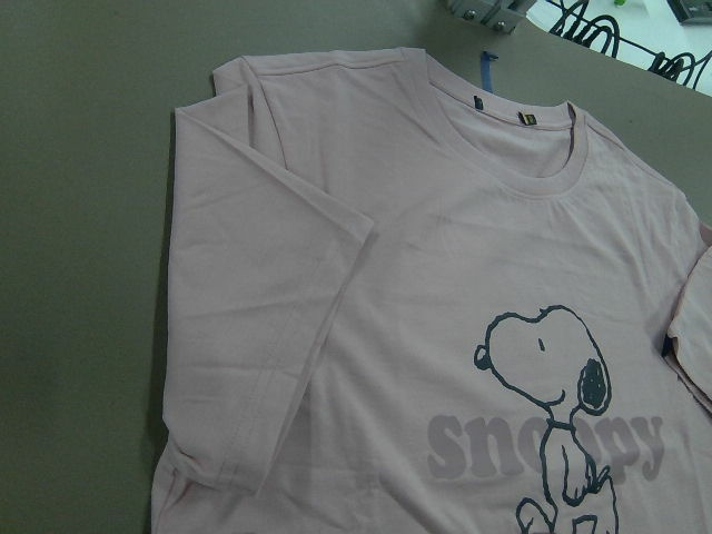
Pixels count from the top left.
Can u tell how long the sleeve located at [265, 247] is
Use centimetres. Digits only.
18.3

